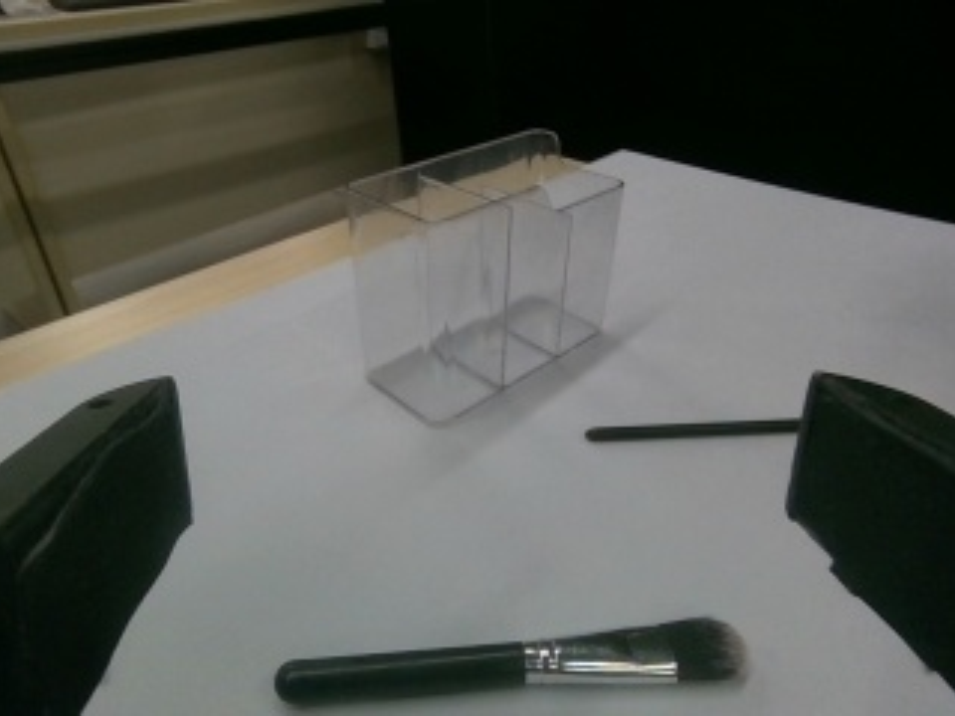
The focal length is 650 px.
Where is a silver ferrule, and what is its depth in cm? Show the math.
Location: (616, 657)
Edge pixels: (526, 656), (672, 656)
Size in the image = 672 − 526 = 146 px
Actual size ≈ 4.4 cm
Depth = focal length × actual size ÷ size in the image = 650 × 4.4 ÷ 146 = 19.6 cm
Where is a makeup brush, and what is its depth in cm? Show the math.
Location: (675, 651)
Edge pixels: (275, 688), (742, 645)
Size in the image = √((742 − 275)² + (688 − 645)²) = 469 px
Actual size ≈ 14.2 cm
Depth = focal length × actual size ÷ size in the image = 650 × 14.2 ÷ 469 = 19.7 cm
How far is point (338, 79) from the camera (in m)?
1.630
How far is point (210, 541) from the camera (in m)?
0.246
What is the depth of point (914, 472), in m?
0.071
